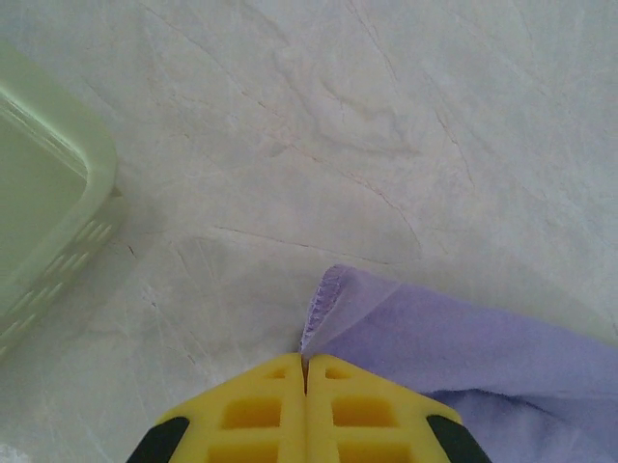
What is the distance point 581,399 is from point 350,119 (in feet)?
0.757

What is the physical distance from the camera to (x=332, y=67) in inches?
8.39

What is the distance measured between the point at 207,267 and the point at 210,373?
0.170ft

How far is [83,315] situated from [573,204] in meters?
0.300

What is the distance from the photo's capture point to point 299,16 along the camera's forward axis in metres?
0.210

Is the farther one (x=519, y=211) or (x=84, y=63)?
(x=519, y=211)

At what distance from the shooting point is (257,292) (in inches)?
7.60

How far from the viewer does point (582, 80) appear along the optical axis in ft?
0.868

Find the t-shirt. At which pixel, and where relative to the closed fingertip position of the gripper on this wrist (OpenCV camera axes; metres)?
[463,338], offset (0.094, 0.027, 0.130)

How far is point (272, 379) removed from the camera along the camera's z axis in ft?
0.254

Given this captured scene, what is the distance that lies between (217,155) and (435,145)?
12.9 centimetres

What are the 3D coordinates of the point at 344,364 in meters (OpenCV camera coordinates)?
(0.009, 0.029, 0.083)

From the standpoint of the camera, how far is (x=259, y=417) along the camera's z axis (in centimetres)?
7.2

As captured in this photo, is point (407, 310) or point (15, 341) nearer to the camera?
point (15, 341)

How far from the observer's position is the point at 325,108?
21.0 centimetres

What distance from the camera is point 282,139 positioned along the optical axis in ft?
0.663

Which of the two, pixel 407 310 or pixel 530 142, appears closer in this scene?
pixel 407 310

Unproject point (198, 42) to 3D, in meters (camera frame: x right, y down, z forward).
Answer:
(-0.054, -0.098, 0.194)
